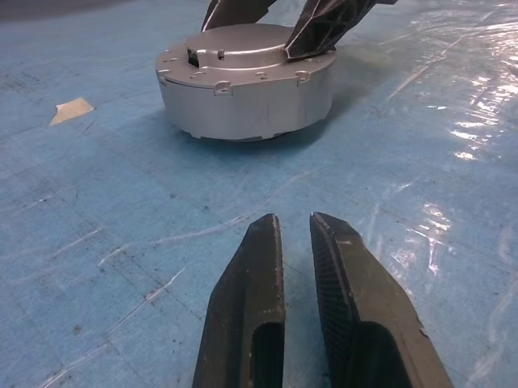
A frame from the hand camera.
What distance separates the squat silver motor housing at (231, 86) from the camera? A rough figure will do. Around 0.14 m
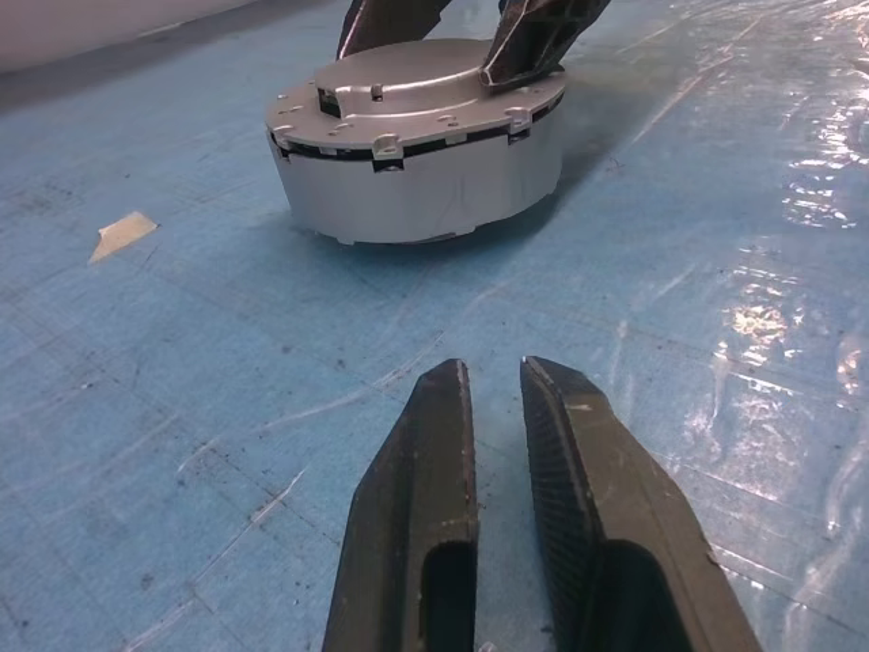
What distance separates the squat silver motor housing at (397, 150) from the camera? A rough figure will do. Around 0.13 m
